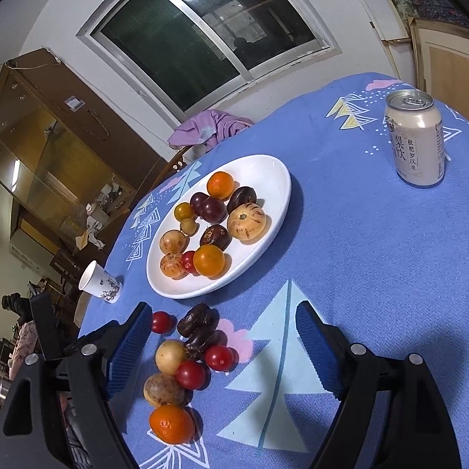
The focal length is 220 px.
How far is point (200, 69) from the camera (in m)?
1.096
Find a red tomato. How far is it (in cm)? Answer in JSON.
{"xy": [190, 373], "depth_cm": 19.2}
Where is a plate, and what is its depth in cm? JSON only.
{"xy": [264, 173], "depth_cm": 32.2}
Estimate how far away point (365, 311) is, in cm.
14.9
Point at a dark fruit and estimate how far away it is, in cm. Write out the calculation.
Position in the image: (244, 194)
Edges: (227, 203), (255, 191)
Span in pixels = √((255 - 227)² + (203 - 191)²) = 30 px
Real span ≈ 3.9 cm
Depth = focal length × real span / span in pixels = 220 × 3.9 / 30 = 28.6 cm
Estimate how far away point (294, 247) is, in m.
0.236
